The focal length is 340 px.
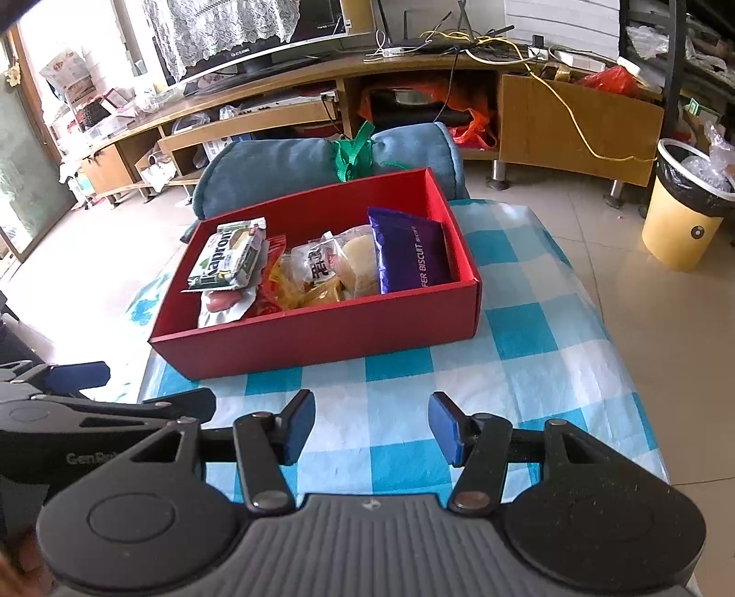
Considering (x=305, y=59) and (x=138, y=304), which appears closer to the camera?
(x=138, y=304)

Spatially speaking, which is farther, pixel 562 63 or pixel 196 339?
pixel 562 63

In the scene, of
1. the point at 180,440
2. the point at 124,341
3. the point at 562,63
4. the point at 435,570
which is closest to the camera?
the point at 435,570

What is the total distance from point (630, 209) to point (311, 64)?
108.6 cm

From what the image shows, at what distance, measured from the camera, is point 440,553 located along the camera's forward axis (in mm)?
44

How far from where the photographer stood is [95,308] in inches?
36.05

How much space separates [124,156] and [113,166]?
11.6cm

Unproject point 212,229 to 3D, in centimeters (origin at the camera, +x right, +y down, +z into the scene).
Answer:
(-19.6, -11.2, 38.4)

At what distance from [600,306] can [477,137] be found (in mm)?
527

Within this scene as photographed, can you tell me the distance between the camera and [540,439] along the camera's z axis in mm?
84

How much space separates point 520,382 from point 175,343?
0.293 metres

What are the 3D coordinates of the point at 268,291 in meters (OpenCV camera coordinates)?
(-0.089, -0.024, 0.287)

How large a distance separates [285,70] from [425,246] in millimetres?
955

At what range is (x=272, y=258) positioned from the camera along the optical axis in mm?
305

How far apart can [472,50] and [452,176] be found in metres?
0.563

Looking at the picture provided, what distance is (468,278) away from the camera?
25.1cm

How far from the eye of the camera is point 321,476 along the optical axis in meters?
0.238

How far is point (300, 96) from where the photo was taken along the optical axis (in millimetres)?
775

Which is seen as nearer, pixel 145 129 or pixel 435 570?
pixel 435 570

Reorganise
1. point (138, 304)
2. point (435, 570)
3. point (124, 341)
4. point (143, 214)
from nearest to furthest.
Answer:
point (435, 570)
point (124, 341)
point (138, 304)
point (143, 214)

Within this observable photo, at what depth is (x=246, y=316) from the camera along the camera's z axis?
0.268 m

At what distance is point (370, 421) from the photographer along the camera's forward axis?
10.26 inches

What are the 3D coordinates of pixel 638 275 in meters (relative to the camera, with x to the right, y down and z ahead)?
(0.658, -0.109, 0.651)
